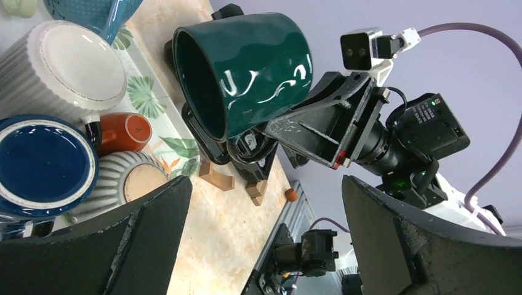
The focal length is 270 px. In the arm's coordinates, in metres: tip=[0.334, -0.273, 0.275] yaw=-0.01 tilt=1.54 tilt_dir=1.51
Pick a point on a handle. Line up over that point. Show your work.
Handle: pixel (113, 24)
Going straight down, the gripper lands at: (49, 250)
Error right in the image: about -0.072 m (measured parallel to the ground, though from here the point appears right of the landing spot)
Error up in the image: about 0.227 m
Image right, in the arm's axes = (cos(yaw), sin(yaw)) = (cos(-0.01), sin(-0.01)) = (1.000, -0.010)
Image up, in the arm's axes = (-sin(yaw), cos(yaw)) = (0.010, 1.000)
Move = error right * image right + error up * image up = -0.072 * (1.000, -0.010) + 0.227 * (0.010, 1.000) = (-0.070, 0.228) m
Target = tip + move = (0.334, -0.273) + (-0.070, 0.228) = (0.264, -0.045) m
Length of the move = sqrt((-0.070)^2 + 0.228^2) = 0.239 m
Lined up already (within 0.02 m)? 0.239 >= 0.02, so no
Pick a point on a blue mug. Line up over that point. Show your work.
Blue mug: pixel (48, 152)
Going straight down, the gripper lands at: (49, 250)
Error right in the image: about -0.062 m
Error up in the image: about 0.046 m
Image right, in the arm's axes = (cos(yaw), sin(yaw)) = (cos(-0.01), sin(-0.01)) = (1.000, -0.010)
Image up, in the arm's axes = (-sin(yaw), cos(yaw)) = (0.010, 1.000)
Move = error right * image right + error up * image up = -0.062 * (1.000, -0.010) + 0.046 * (0.010, 1.000) = (-0.062, 0.047) m
Target = tip + move = (0.334, -0.273) + (-0.062, 0.047) = (0.272, -0.226) m
Length of the move = sqrt((-0.062)^2 + 0.047^2) = 0.078 m
Lined up already (within 0.02 m)? 0.078 >= 0.02, so no
